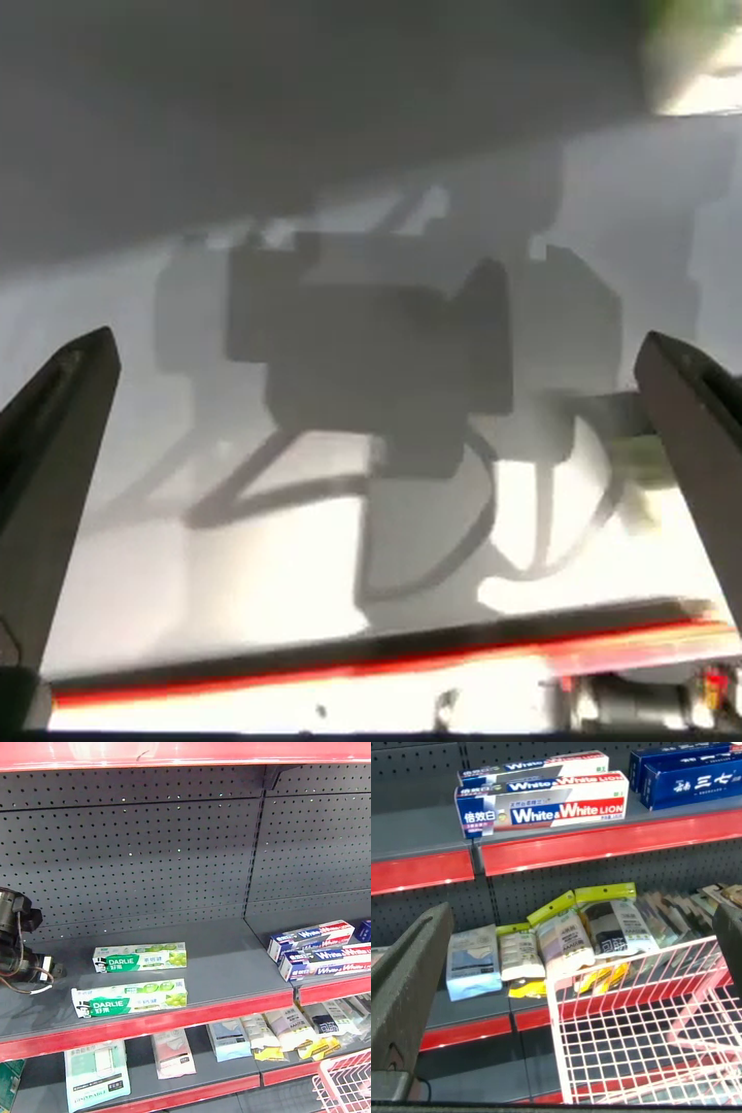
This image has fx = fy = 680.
Q1. How far is the point at (586,285) from where the picture was taken?
A1. 20.2 cm

Q2. So how far away from us is the point at (209,459) in this picture?
A2. 21.2 cm

Q3. depth from camera for the point at (695,382)
A3. 11.2 cm

Q4. Compute the depth of the point at (287,223) in camera coordinates.
A4. 20.9 cm

Q5. What is the depth value of the point at (534,359)?
A5. 20.4 cm

Q6. the depth at the point at (207,392)?
A6. 21.2 cm

Q7. Looking at this photo, what's the depth of the point at (650,495)?
A7. 20.1 cm

